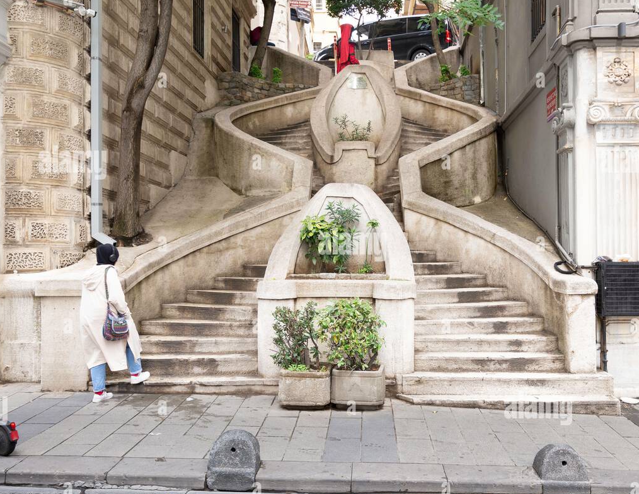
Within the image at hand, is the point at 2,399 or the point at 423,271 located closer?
the point at 2,399

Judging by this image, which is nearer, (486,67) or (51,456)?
(51,456)

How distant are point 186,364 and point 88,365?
120cm

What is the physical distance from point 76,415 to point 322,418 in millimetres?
2815

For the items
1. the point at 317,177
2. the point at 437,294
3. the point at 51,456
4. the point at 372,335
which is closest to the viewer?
the point at 51,456

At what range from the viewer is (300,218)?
28.8ft

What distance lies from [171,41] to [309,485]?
12.0 metres

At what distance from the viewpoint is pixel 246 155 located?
13.4 meters

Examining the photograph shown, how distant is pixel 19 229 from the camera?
887 cm

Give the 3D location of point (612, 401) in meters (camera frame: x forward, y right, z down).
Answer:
(7.01, 3.57, 1.89)

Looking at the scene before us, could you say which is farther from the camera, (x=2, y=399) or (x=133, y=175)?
(x=133, y=175)

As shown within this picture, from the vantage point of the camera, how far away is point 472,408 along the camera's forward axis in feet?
23.4

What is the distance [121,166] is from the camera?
34.2 ft

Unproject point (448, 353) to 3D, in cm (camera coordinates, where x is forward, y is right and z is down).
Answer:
(787, 173, 144)

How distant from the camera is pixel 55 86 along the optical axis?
9117 millimetres

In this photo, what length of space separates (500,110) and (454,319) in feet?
27.0

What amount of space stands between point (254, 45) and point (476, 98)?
10075mm

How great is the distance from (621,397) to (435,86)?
601 inches

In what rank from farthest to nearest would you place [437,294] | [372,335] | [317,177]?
[317,177], [437,294], [372,335]

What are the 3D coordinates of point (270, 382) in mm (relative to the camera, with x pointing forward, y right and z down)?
(7670, -628, 1756)

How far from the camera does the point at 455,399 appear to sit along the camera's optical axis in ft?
23.5

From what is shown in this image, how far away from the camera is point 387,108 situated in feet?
46.6

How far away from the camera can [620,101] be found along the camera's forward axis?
27.0 feet
